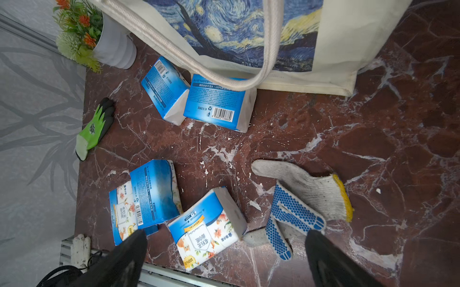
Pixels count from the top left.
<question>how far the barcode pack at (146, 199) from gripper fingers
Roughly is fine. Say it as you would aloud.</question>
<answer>Thirty-three centimetres.</answer>
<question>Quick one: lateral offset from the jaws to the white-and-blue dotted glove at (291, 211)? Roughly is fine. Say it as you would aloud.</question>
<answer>Right eleven centimetres.</answer>
